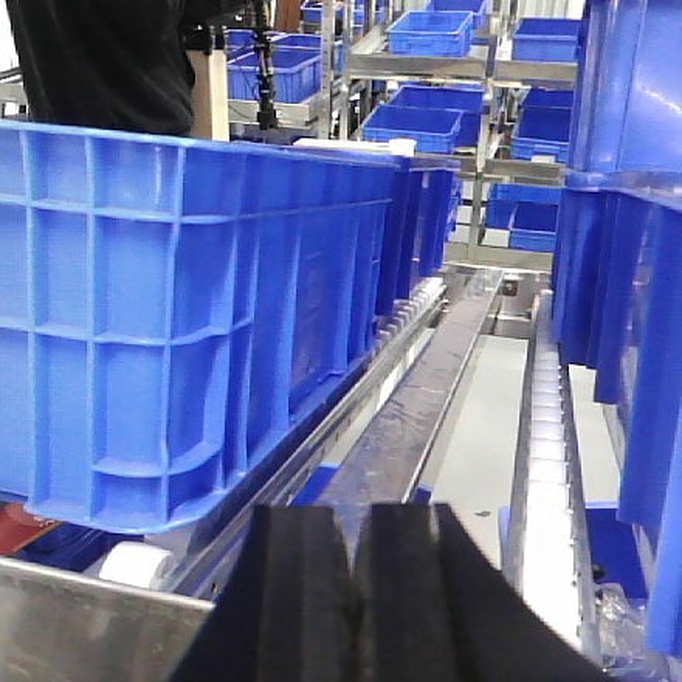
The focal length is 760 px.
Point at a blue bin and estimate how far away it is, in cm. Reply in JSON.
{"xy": [130, 310], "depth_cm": 30.2}
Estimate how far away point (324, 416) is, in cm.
52.5
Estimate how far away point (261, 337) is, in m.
0.391
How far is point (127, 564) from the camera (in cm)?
31.8
